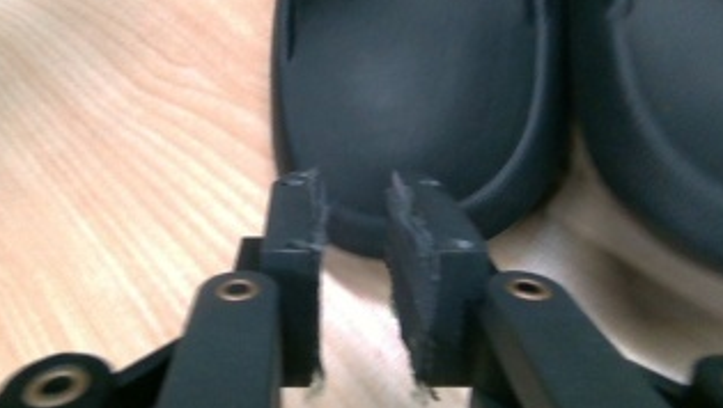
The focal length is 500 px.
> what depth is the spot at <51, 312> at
The depth is 0.166 metres.
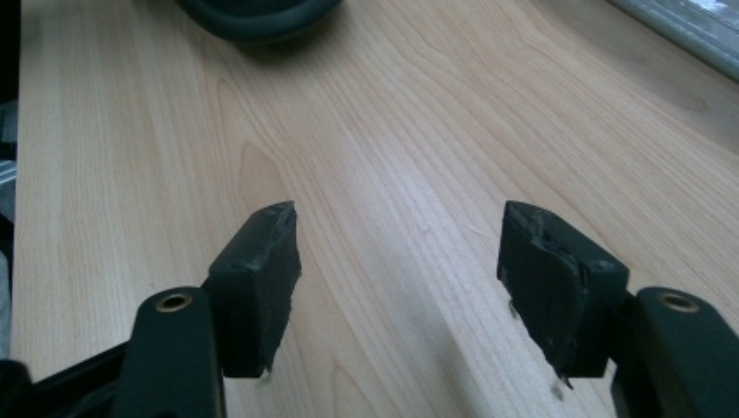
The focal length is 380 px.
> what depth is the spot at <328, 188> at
The depth is 0.191 metres.
